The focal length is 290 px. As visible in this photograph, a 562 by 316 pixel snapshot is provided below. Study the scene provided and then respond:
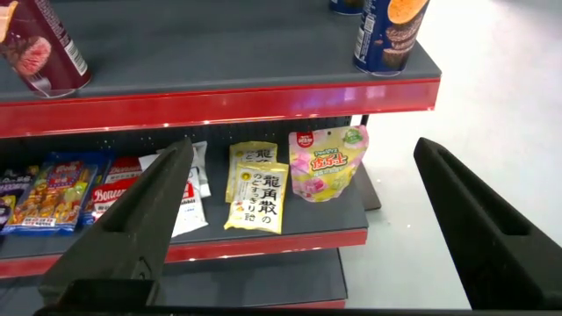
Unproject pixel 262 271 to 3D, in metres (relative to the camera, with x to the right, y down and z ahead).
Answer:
(-0.057, 0.400, 1.024)

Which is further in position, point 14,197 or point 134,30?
point 14,197

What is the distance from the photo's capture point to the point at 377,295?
1112 mm

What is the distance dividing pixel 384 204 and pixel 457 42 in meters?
1.56

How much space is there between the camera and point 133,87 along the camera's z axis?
1.071ft

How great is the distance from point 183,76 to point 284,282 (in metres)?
0.86

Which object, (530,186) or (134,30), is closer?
(134,30)

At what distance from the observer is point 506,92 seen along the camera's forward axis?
1.83 m

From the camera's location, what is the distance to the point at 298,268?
1033mm

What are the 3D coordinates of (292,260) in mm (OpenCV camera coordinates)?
(50, 369, 1049)

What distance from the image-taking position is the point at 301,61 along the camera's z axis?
1.187 ft

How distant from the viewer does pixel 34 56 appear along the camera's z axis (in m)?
0.28

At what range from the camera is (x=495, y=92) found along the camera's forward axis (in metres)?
1.84

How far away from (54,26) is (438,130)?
178.5 cm

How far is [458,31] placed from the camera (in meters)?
2.20

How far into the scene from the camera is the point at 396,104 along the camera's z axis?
14.09 inches

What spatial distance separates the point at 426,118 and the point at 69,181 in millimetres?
1730

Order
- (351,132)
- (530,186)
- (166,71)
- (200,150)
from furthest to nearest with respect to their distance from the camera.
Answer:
1. (530,186)
2. (200,150)
3. (351,132)
4. (166,71)

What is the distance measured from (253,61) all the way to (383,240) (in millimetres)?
1114

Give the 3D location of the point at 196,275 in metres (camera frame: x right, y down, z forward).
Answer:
(-0.291, 0.408, 1.012)

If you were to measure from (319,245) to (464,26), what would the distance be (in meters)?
2.39

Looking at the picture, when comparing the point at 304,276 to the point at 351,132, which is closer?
the point at 351,132

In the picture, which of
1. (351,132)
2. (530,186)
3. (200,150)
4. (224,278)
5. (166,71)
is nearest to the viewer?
(166,71)
